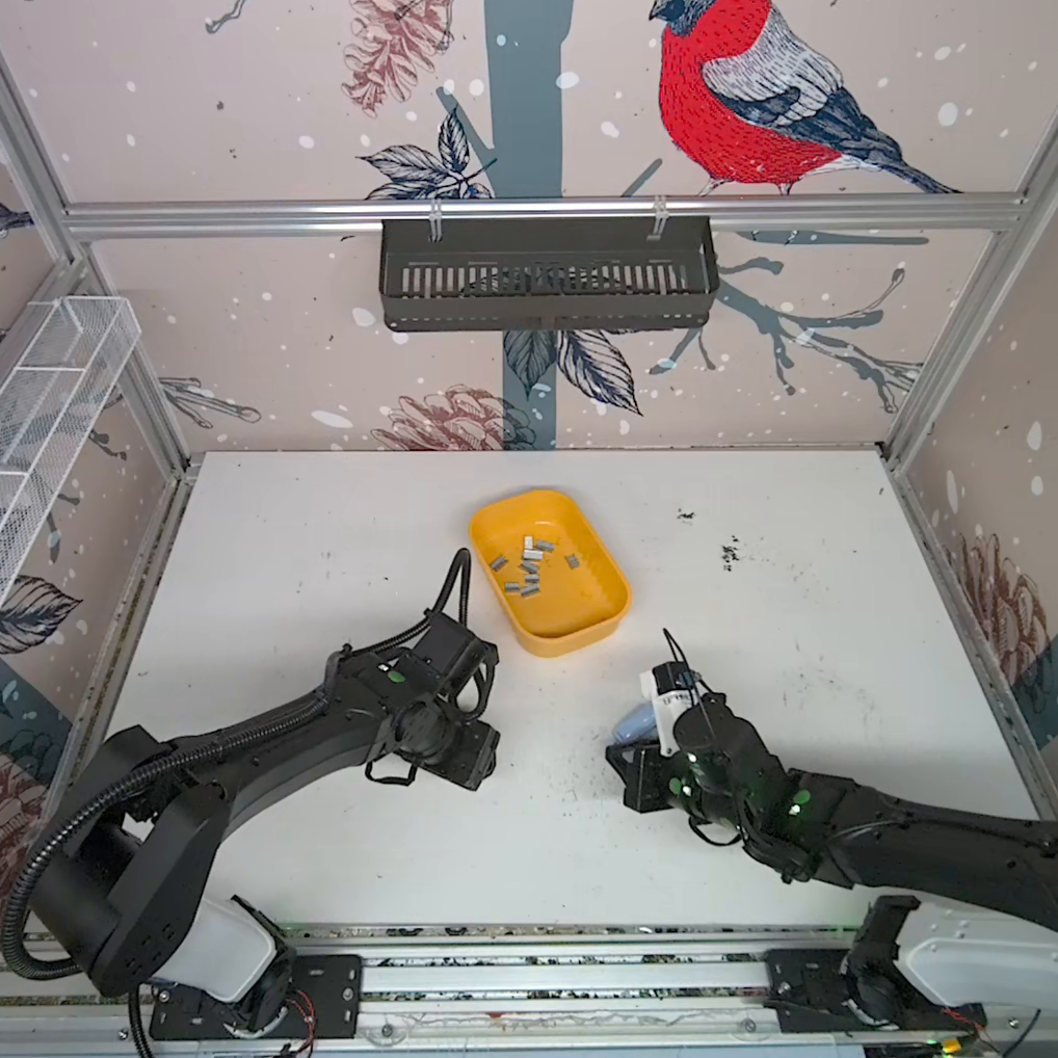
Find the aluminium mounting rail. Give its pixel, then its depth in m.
(551, 992), 0.764 m
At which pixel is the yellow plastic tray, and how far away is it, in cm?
(554, 584), 107.6 cm
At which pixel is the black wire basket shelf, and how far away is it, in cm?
(465, 280), 108.0 cm
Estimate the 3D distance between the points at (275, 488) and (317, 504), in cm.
7.4
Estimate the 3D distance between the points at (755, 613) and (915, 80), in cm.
67.0
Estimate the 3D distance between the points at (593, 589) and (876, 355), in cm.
56.1
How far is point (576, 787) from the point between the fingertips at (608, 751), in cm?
6.9
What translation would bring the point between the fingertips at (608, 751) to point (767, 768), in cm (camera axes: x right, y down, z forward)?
11.1, -4.5, -19.3
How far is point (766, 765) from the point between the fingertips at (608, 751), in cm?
22.8
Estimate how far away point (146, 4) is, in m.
0.785
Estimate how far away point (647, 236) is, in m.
0.945
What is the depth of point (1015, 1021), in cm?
73.3
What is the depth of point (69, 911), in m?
0.436
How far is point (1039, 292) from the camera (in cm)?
101.3
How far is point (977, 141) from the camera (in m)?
0.898
